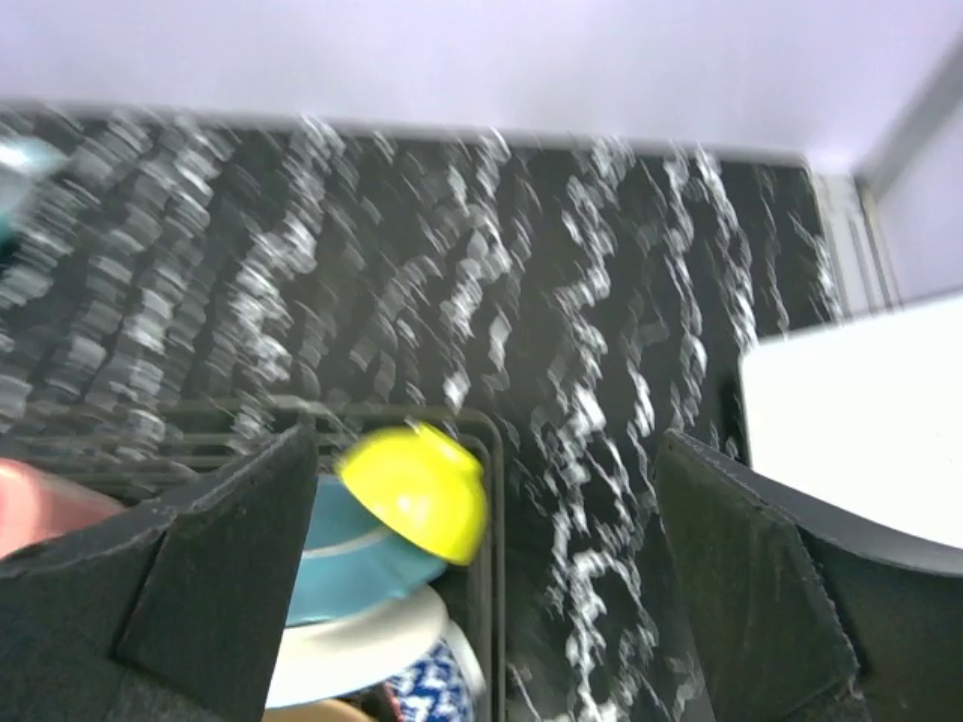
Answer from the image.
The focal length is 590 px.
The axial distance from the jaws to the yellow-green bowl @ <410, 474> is 11cm.
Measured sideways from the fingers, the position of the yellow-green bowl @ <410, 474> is 5cm left.
